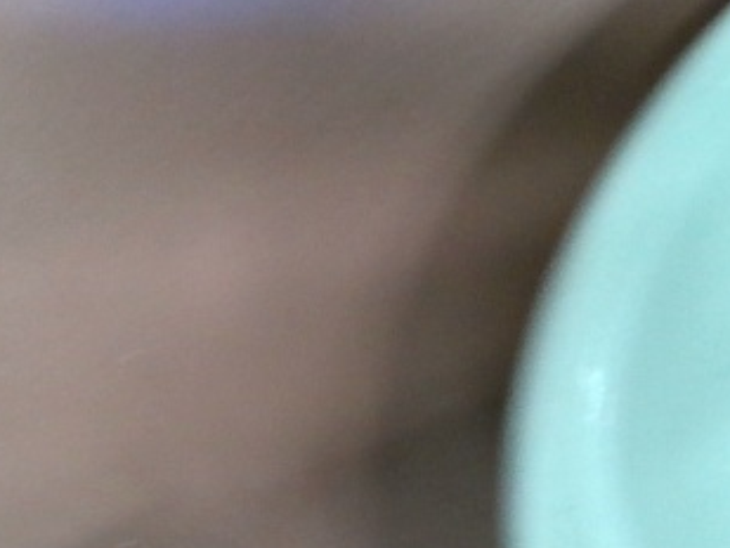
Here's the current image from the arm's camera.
Query: How much distance separates the camera from the point at column 95, row 537? Give it in centimeters. Digits only.
Result: 15.9
Query: distance camera the point at column 516, row 275
Give it in centimeters. Digits only.
Result: 16.2
Query: I need to know if the point at column 608, row 272 is closer than 20 cm to the camera. Write 1 for yes and 0 for no.
Result: 1
Query: How far is the point at column 98, row 204 to the point at column 608, row 272? Give it in centimeters. Digits only.
Result: 8.3
